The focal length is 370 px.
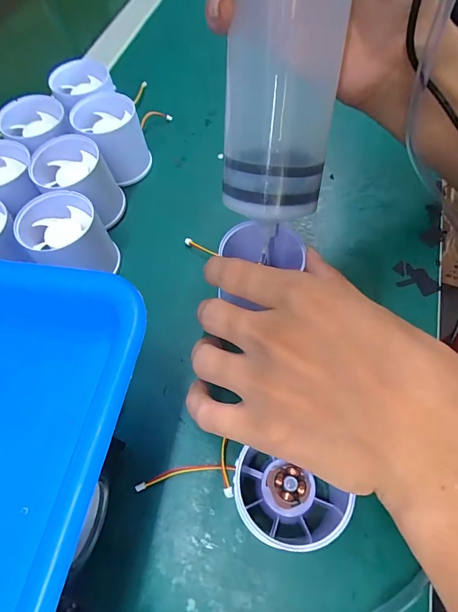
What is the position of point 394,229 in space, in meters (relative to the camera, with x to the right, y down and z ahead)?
(0.128, -0.059, 0.290)

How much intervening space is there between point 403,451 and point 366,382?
27 millimetres

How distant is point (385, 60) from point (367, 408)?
0.165m

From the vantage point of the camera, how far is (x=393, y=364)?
0.143m

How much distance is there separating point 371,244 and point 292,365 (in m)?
0.171

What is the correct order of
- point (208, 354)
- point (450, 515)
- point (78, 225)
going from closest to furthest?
point (450, 515), point (208, 354), point (78, 225)

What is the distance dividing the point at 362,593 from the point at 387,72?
25.6cm

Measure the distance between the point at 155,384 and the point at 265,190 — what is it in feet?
0.462

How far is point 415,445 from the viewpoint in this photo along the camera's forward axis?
13.5cm

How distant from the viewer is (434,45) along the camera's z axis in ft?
0.569

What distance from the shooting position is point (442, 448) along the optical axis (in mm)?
133

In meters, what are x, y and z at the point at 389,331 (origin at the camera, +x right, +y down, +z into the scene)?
(0.063, 0.010, 0.147)

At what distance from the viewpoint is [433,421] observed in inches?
5.34

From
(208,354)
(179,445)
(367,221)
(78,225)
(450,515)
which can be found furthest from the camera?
(367,221)

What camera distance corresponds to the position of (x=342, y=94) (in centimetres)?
20.3

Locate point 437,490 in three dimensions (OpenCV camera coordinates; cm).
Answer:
(7.3, 6.4, 13.1)

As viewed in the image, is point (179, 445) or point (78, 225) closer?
point (179, 445)

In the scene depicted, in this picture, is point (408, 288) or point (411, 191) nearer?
point (408, 288)

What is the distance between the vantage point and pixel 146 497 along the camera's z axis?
8.11 inches

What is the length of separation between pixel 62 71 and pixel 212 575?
0.392 metres

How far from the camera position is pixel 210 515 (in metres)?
0.203

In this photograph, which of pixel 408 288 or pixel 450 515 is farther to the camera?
pixel 408 288

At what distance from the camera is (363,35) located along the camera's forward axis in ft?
0.577
